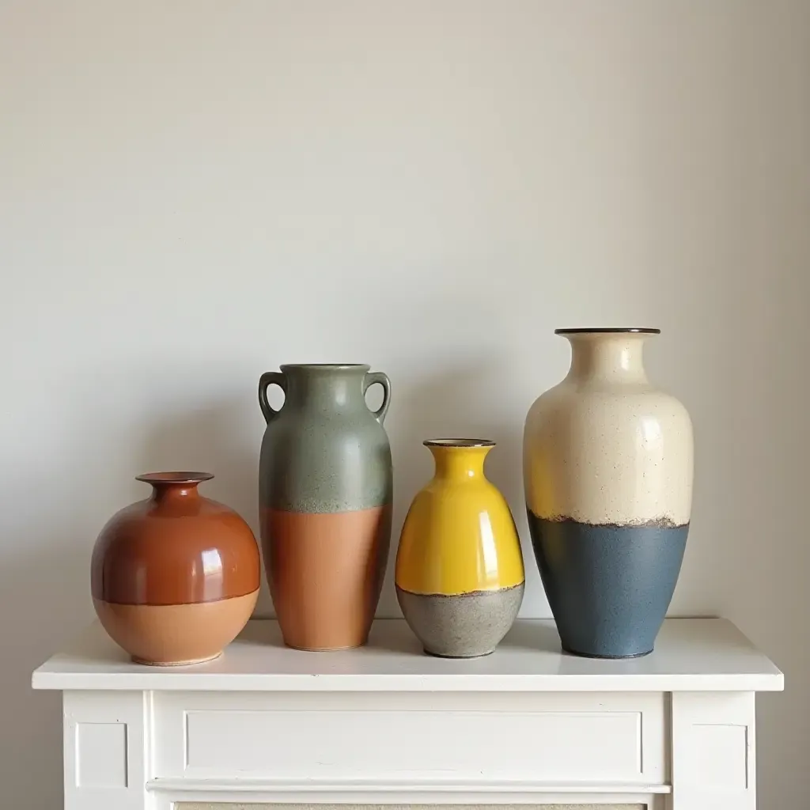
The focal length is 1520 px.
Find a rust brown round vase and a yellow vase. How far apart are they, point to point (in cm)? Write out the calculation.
Rust brown round vase: at (175, 573), depth ≈ 207.5 cm
Yellow vase: at (460, 555), depth ≈ 212.0 cm
Difference across the image ≈ 39.0 cm
Depth difference = 212.0 - 207.5 = 4.5 cm
Total distance = sqrt(difference across the image^2 + depth difference^2) = sqrt(39.0^2 + 4.5^2) = 39.3 cm
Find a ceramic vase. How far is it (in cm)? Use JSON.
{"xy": [608, 494], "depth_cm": 211.0}
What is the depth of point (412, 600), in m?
2.139
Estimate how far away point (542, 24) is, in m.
2.361
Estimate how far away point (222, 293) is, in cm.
239.3
